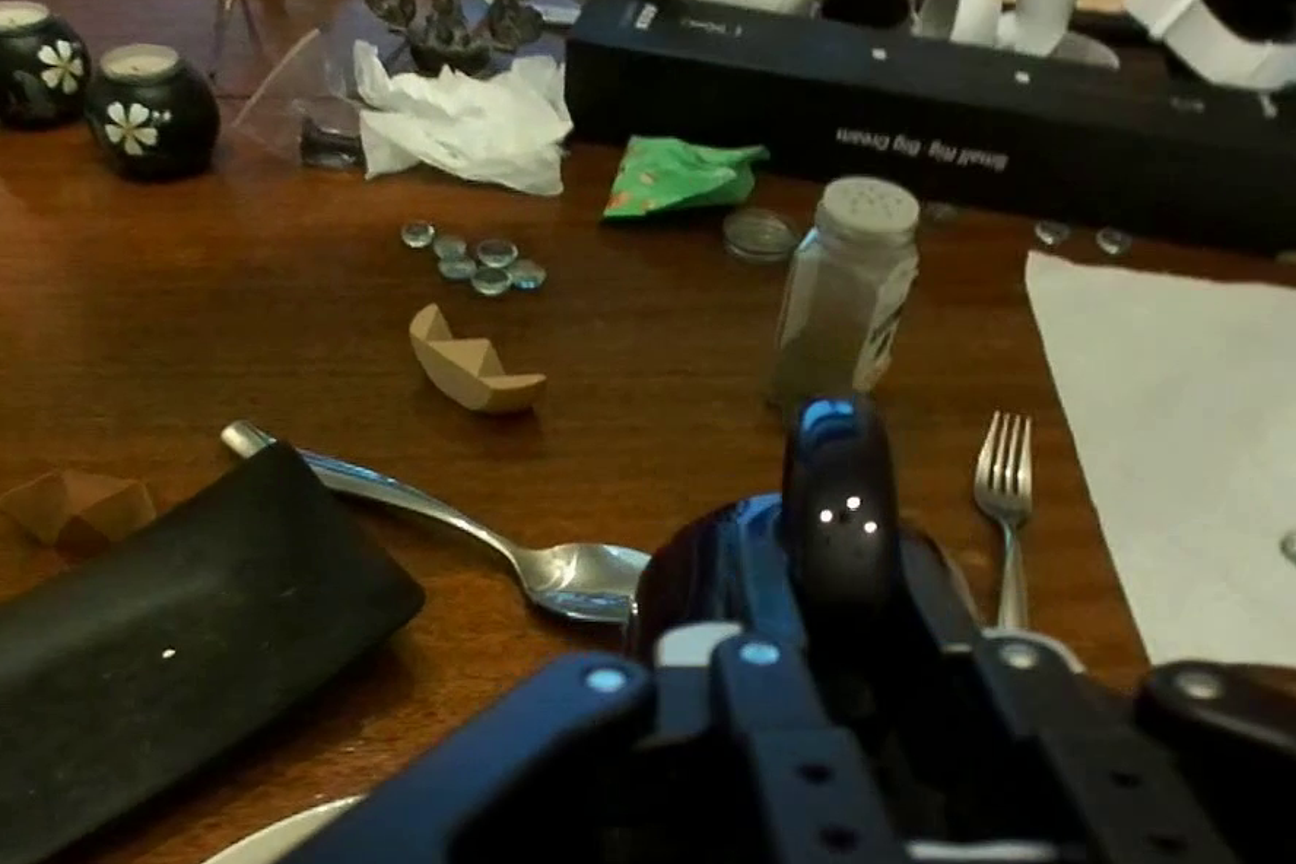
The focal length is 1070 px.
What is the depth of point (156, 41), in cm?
71.3
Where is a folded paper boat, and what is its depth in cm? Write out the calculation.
Location: (473, 372)
Edge pixels: (409, 330), (530, 409)
Apparent span = √((530 − 409)² + (409 − 330)²) = 145 px
Actual span ≈ 6.5 cm
Distance = focal length × actual span ÷ apparent span = 1070 × 6.5 ÷ 145 = 48.0 cm
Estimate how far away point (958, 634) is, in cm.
13.5
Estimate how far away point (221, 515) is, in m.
0.39
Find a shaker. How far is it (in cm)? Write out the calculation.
Location: (851, 292)
Edge pixels: (787, 281), (900, 316)
Apparent span = √((900 − 787)² + (316 − 281)²) = 118 px
Actual span ≈ 5.1 cm
Distance = focal length × actual span ÷ apparent span = 1070 × 5.1 ÷ 118 = 46.2 cm
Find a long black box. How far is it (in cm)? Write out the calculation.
Location: (942, 133)
Edge pixels: (956, 204), (984, 49)
Apparent span = √((984 − 956)² + (204 − 49)²) = 158 px
Actual span ≈ 9.5 cm
Distance = focal length × actual span ÷ apparent span = 1070 × 9.5 ÷ 158 = 64.3 cm
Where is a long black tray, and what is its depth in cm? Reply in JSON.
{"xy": [51, 723], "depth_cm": 33.7}
